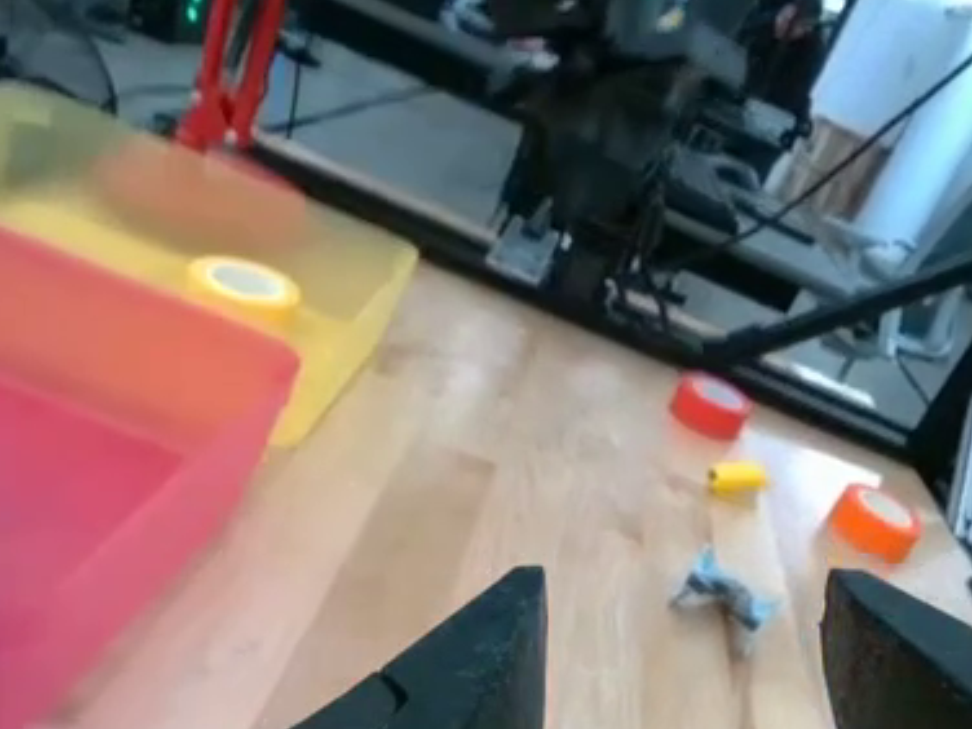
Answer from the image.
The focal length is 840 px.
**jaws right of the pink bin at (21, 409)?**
yes

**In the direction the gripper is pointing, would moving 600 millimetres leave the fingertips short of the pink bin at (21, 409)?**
no

